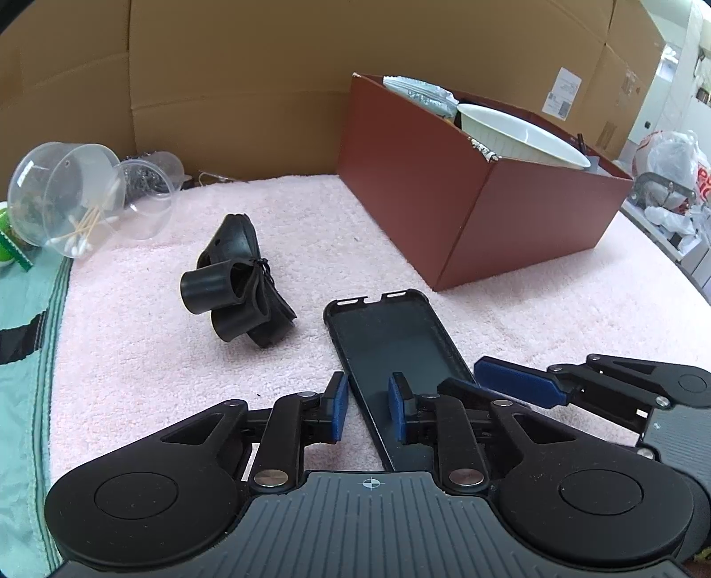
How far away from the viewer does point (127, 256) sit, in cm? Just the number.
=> 20.4
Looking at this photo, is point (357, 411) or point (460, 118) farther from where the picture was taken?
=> point (460, 118)
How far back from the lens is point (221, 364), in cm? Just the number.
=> 16.6
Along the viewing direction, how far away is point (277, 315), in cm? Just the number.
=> 17.2
